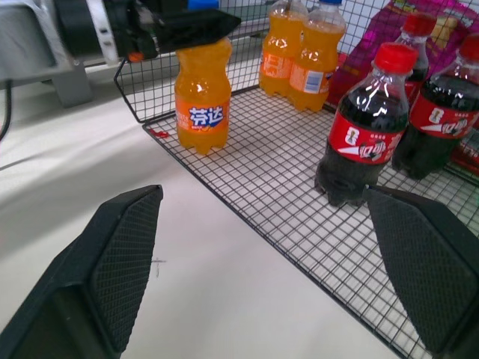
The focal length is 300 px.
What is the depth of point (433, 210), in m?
0.07
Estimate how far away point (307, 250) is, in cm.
27.4
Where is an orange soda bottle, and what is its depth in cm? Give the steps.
Pixel: (281, 45)
Edges: (263, 43), (299, 50)
Size in the image = √((299 − 263)² + (50 − 43)²) = 37 px
Actual size ≈ 5.8 cm
Depth = focal length × actual size / size in the image = 300 × 5.8 / 37 = 47.0 cm
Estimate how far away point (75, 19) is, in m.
0.19
